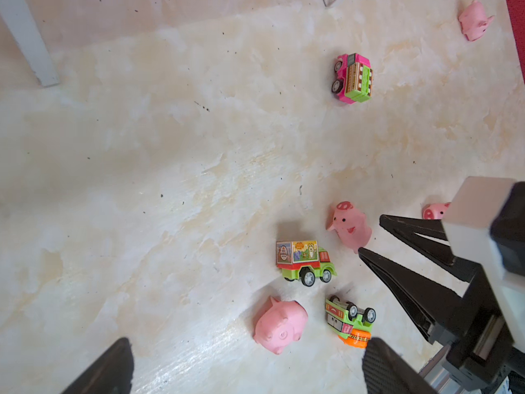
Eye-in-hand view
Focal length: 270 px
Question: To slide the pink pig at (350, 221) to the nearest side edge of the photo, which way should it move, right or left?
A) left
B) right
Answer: B

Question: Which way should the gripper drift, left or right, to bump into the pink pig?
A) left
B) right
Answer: B

